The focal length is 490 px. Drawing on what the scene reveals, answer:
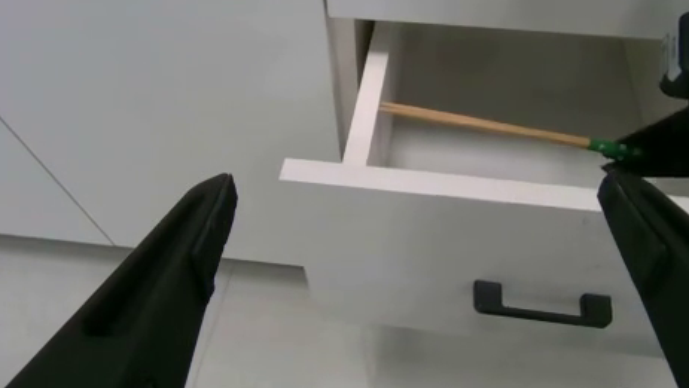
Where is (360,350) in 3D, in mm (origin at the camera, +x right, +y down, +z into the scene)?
(29, 263, 797)

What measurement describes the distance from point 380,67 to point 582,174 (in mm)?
273

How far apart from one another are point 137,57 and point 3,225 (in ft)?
1.229

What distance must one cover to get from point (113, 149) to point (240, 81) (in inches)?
6.74

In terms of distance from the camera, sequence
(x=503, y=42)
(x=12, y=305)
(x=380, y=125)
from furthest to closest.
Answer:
(x=12, y=305) → (x=503, y=42) → (x=380, y=125)

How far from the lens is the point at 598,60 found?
2.119 feet

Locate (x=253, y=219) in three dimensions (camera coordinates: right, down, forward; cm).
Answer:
(-10.3, 3.0, 56.7)

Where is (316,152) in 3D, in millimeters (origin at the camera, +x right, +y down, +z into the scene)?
(-26, -39, 468)

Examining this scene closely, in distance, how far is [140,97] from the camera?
44.3 cm

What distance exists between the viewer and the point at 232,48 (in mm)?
392

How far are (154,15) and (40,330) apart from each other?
0.767 metres

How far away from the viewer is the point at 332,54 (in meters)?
0.386

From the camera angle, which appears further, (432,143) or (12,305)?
(12,305)

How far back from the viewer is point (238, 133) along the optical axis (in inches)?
18.14

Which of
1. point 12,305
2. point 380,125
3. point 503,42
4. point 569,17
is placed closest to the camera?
point 569,17

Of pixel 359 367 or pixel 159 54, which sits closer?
pixel 159 54

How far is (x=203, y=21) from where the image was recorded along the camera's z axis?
1.237 feet

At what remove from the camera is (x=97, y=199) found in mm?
565

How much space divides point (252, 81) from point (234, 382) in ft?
1.854

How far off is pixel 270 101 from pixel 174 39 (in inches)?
3.41

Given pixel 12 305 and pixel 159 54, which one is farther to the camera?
pixel 12 305

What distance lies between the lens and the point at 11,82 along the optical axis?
44.8 centimetres

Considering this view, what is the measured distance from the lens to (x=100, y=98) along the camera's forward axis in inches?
17.73
